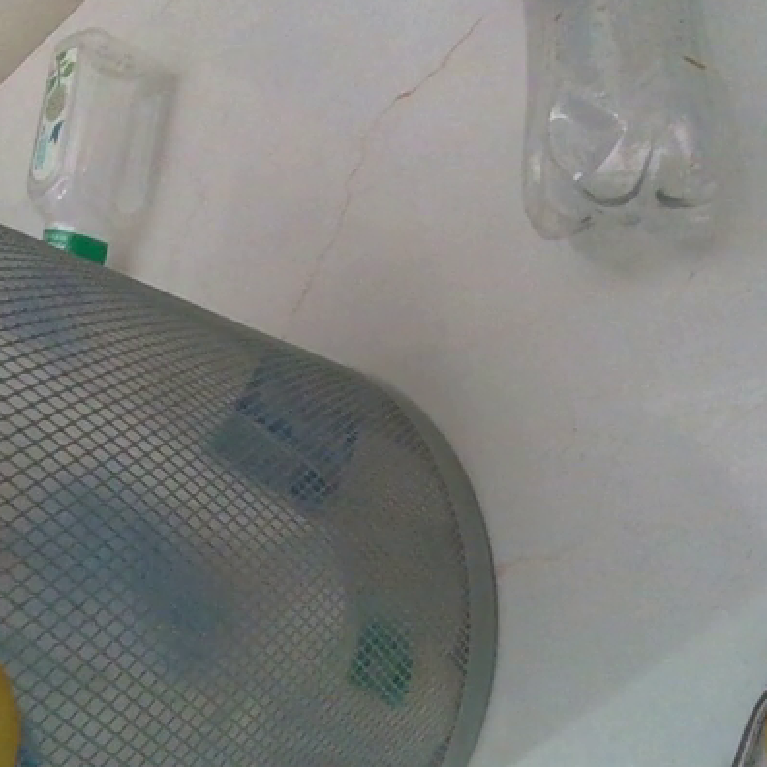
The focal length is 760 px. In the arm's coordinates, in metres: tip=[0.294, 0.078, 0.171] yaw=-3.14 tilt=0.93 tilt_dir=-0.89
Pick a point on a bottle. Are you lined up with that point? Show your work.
Bottle: at (103, 107)
Going straight down, the gripper lands at: (751, 642)
Error right in the picture: about -0.317 m
Error up in the picture: about 0.288 m
Picture right, in the arm's axes = (cos(yaw), sin(yaw)) = (cos(-3.14), sin(-3.14)) = (-1.000, -0.002)
Picture up, in the arm's axes = (-sin(yaw), cos(yaw)) = (0.002, -1.000)
Move = error right * picture right + error up * picture up = -0.317 * (-1.000, -0.002) + 0.288 * (0.002, -1.000) = (0.318, -0.287) m
Goal = tip + move = (0.294, 0.078) + (0.318, -0.287) = (0.612, -0.209) m
Distance to move = sqrt(0.318^2 + (-0.287)^2) = 0.428 m
Lined up (within 0.02 m)? 0.428 >= 0.02, so no
